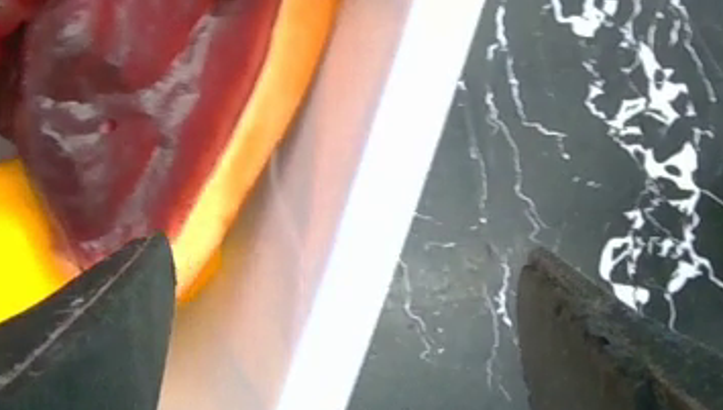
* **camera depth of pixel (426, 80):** 21.3 cm.
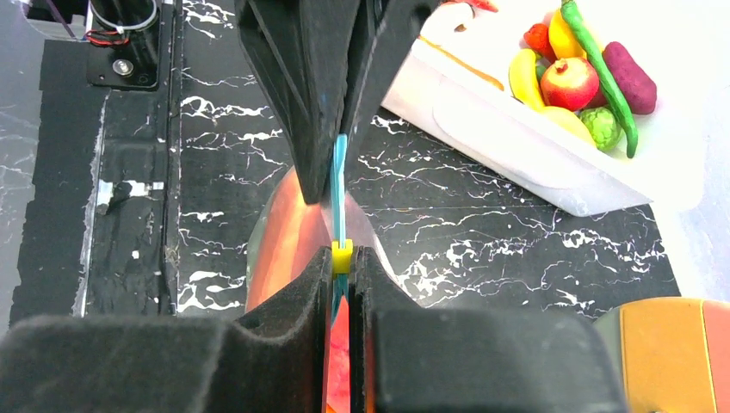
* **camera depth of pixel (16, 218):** 34.9 cm.
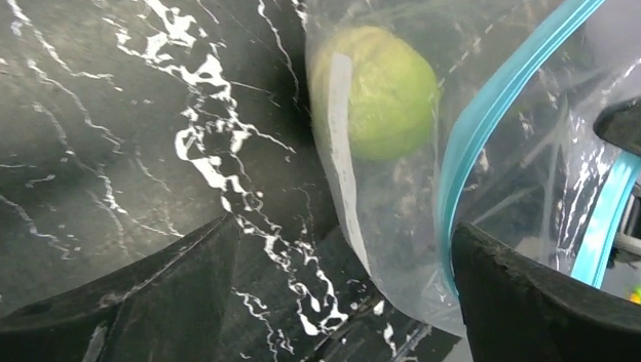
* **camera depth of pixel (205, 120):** 31.3 cm.
